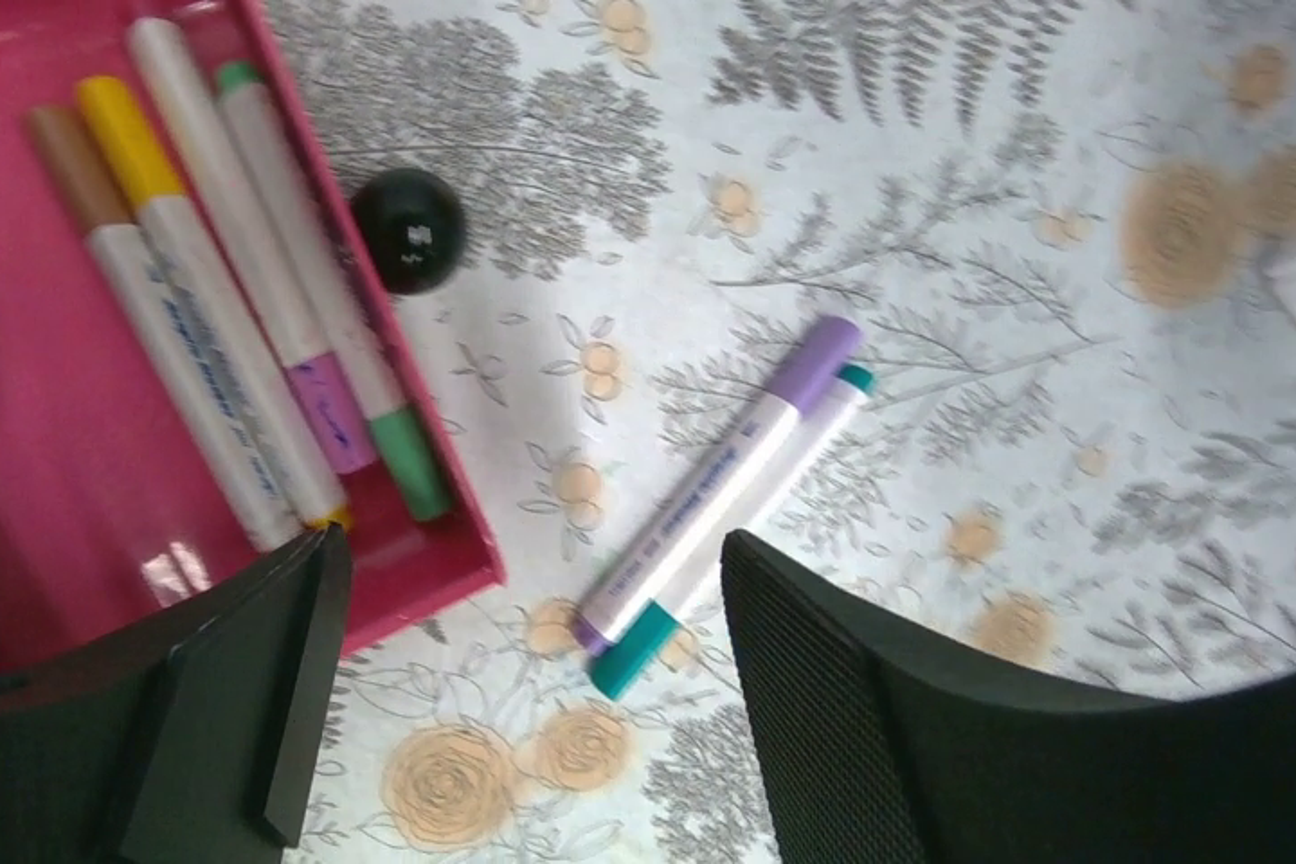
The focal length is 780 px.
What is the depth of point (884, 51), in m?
0.228
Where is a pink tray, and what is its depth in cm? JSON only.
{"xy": [36, 477], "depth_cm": 19.4}
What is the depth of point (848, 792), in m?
0.087
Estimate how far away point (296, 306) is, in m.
0.192
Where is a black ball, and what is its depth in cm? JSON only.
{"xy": [407, 211], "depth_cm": 18.0}
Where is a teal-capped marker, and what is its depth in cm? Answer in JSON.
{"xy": [625, 657], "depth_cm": 22.6}
